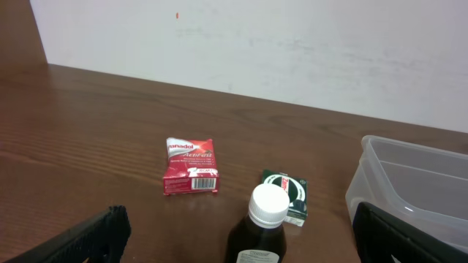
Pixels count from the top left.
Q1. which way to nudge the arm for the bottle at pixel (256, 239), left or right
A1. right

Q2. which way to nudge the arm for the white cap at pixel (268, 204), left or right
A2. right

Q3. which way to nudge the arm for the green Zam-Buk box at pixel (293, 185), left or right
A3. right

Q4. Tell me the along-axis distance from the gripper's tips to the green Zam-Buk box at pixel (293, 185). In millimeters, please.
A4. 184 millimeters more.

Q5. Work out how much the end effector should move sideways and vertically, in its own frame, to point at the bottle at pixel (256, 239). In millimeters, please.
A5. The sideways and vertical offset from the gripper's axis to the bottle at pixel (256, 239) is 17 millimeters right and 87 millimeters down.

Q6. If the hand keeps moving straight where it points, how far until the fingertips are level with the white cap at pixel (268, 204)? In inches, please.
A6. 2.5 inches or so.

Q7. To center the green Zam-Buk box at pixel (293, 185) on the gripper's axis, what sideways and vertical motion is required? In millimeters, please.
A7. It's 77 millimeters right and 132 millimeters down in the gripper's frame.

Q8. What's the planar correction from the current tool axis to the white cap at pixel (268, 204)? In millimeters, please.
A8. To line the gripper up with the white cap at pixel (268, 204) in its own frame, it should move 25 millimeters right and 53 millimeters down.

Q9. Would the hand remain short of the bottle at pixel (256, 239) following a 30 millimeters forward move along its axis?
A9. Yes

